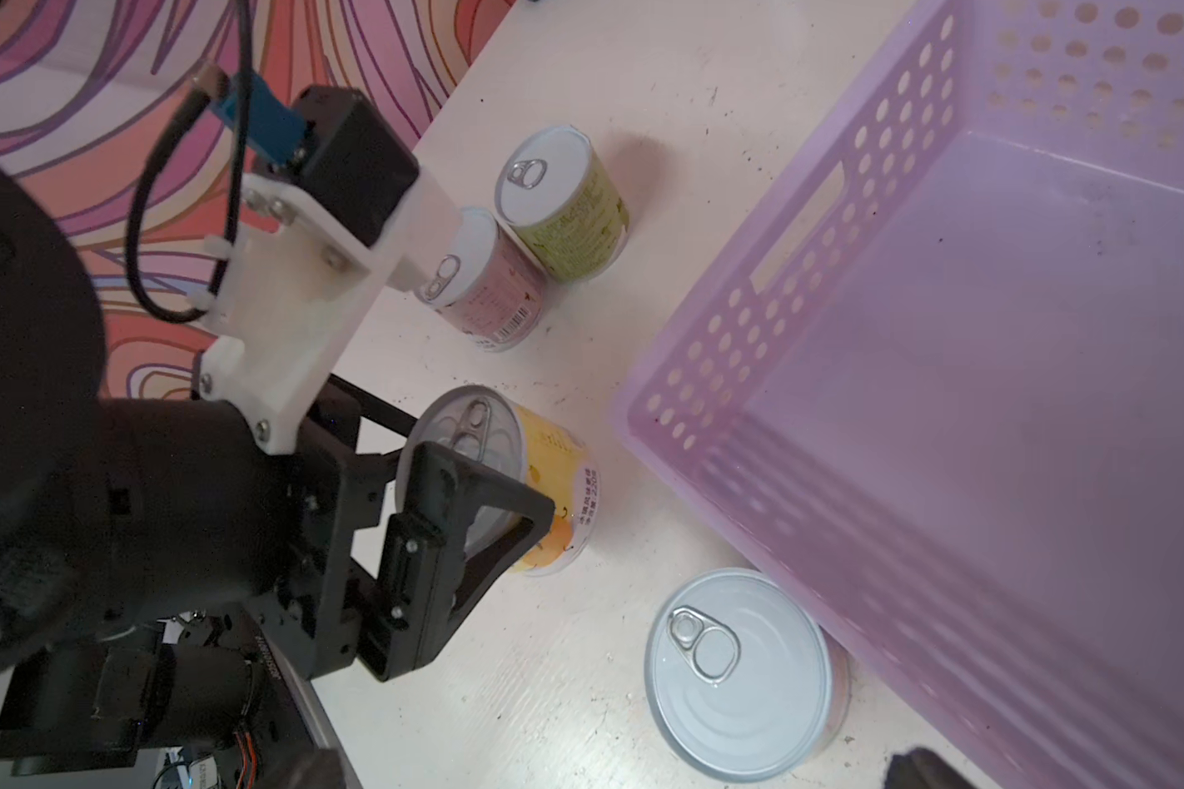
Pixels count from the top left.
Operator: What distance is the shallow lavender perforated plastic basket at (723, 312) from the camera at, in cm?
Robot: 26.8 cm.
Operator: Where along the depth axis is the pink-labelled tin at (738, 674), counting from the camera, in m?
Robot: 0.221 m.
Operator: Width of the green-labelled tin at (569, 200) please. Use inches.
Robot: 3.0 in.
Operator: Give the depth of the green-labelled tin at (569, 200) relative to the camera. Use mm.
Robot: 358 mm.
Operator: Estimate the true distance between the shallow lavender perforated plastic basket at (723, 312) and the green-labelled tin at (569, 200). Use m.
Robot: 0.151 m.
